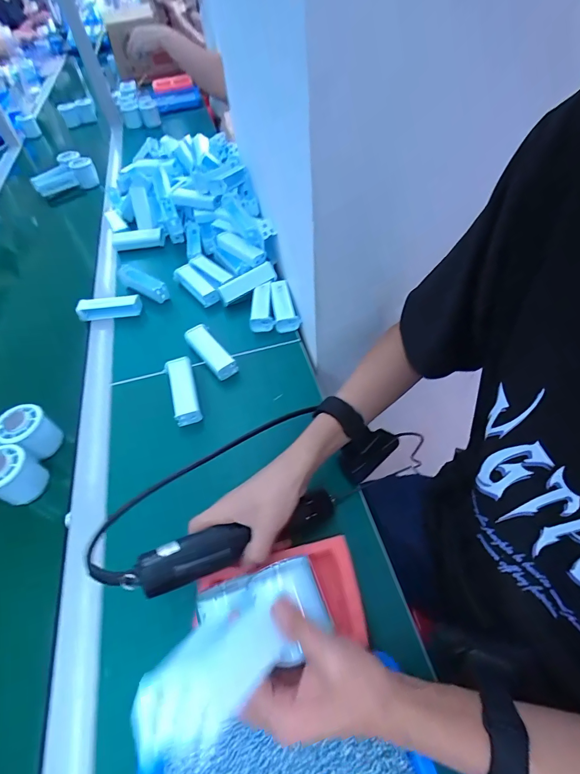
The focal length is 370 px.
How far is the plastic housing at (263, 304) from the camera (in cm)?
61.9
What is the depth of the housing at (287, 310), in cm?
61.9
